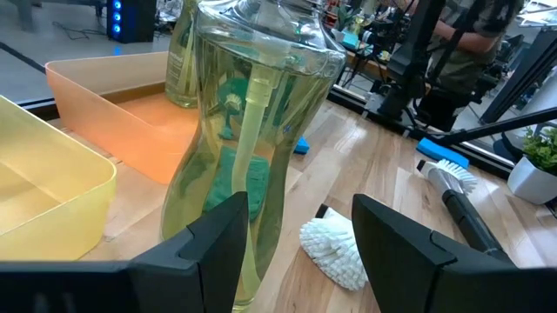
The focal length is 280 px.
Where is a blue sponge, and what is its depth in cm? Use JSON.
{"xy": [438, 152], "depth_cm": 65.0}
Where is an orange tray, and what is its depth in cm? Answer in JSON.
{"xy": [117, 109], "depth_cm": 27.6}
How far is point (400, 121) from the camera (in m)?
0.719
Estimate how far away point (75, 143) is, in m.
0.218
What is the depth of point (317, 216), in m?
0.339
